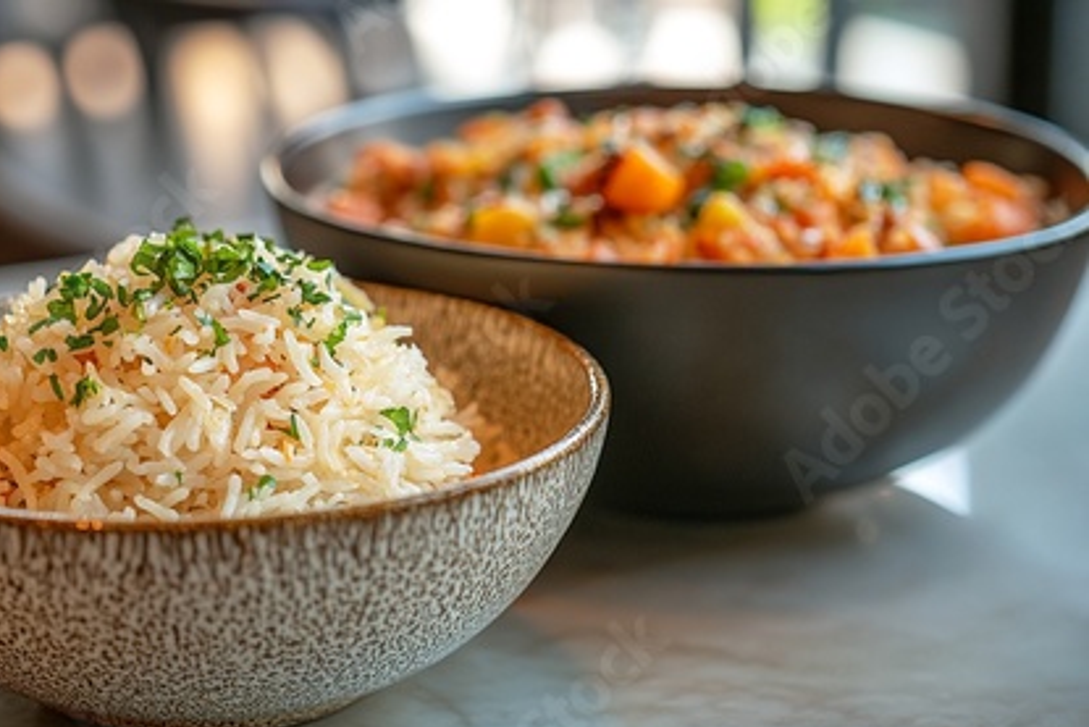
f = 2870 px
Comparing the diced carrot seen at [644, 182] and the white rice seen at [182, 397], the more distant object is the diced carrot.
Measured from the camera, the point at [1011, 552] is 63.6cm away.
The camera depth at the point at [904, 570] is 62.7cm.
The point at [345, 410] appears at a camera distance of 54.6cm.
Taking depth into account, the diced carrot seen at [644, 182] and the white rice seen at [182, 397] are 17.6cm apart.
The real-world distance between the point at [345, 410] and the point at [904, 570] is approximately 14.8cm.
Measured from the camera, the point at [216, 421] is 53.2cm away.
